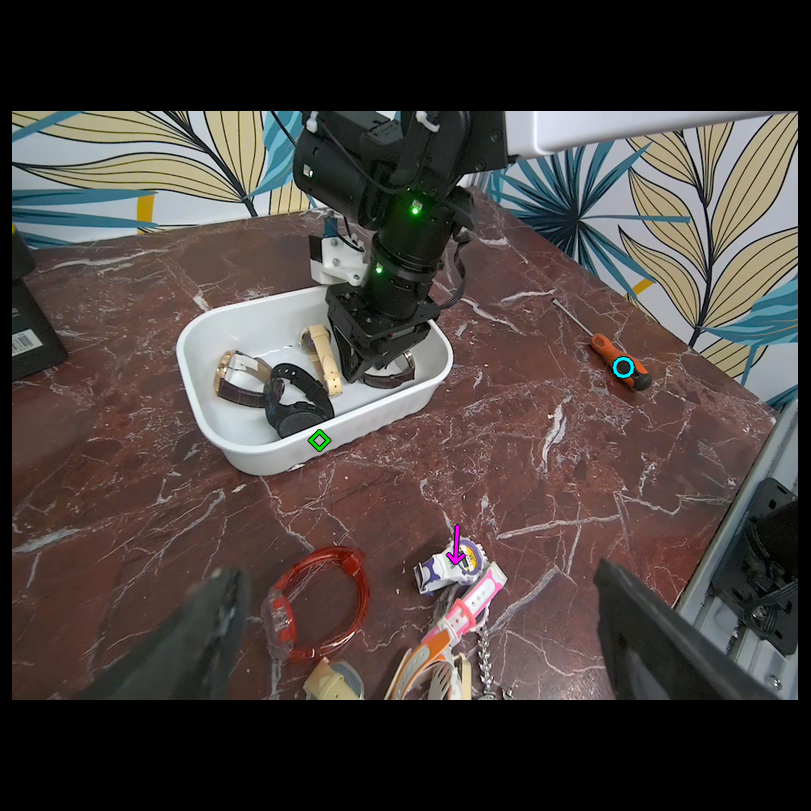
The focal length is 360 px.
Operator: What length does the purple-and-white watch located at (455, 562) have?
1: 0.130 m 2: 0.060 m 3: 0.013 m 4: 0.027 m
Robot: 2
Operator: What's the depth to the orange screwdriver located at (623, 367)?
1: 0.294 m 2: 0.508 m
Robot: 2
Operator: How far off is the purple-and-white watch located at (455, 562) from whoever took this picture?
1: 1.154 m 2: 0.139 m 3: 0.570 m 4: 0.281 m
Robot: 4
